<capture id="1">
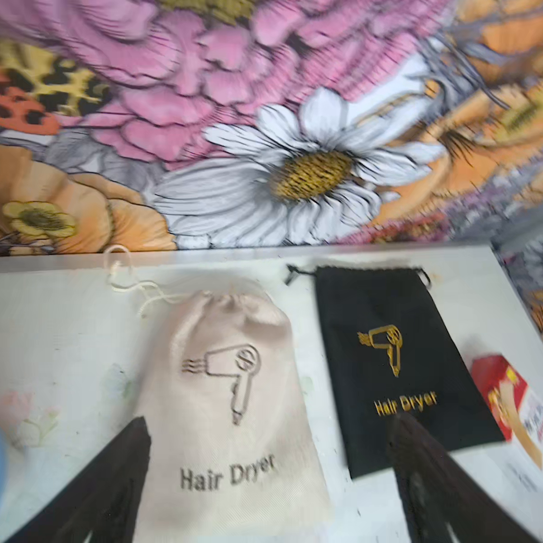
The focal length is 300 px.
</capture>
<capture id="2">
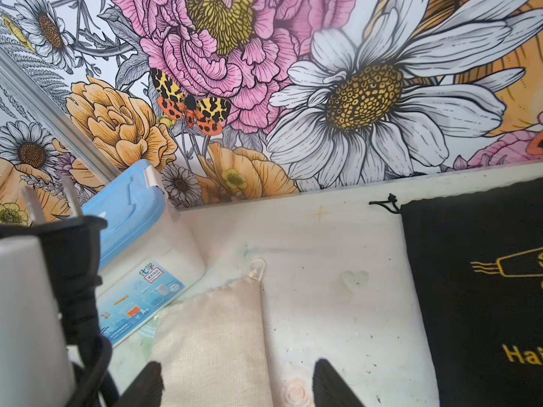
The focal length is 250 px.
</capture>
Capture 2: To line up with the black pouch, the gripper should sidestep right.
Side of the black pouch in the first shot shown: right.
